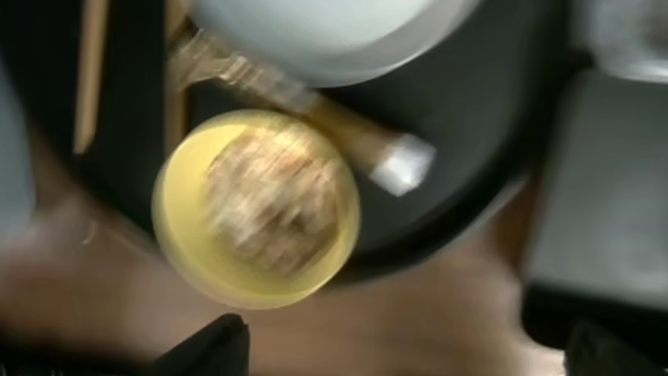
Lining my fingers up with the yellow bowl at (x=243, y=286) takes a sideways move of eleven centimetres to the left.
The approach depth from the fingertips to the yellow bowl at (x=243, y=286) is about nineteen centimetres.
